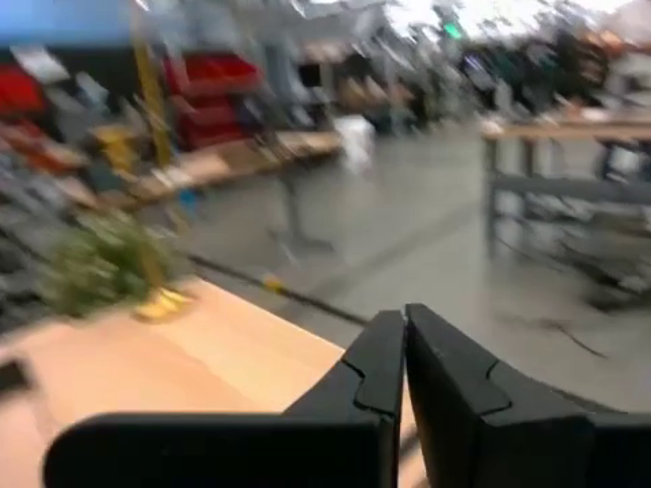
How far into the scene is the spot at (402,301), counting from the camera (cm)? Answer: 245.3 centimetres
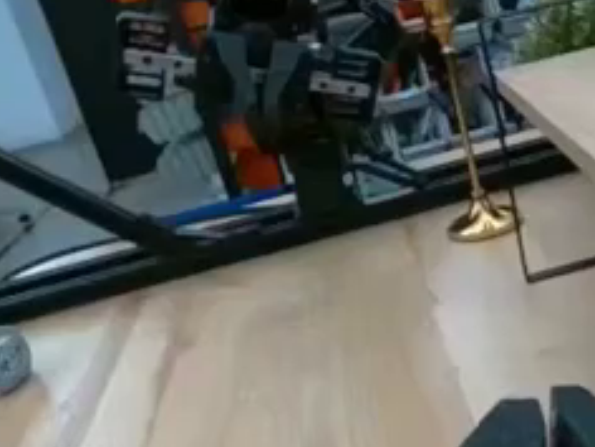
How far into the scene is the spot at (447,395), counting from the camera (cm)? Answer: 45.4 centimetres
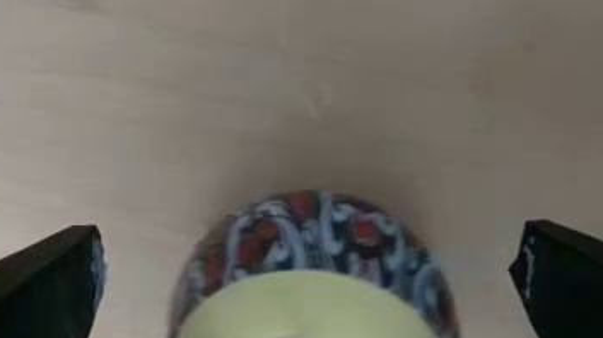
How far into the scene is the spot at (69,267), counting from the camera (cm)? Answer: 8.7 centimetres
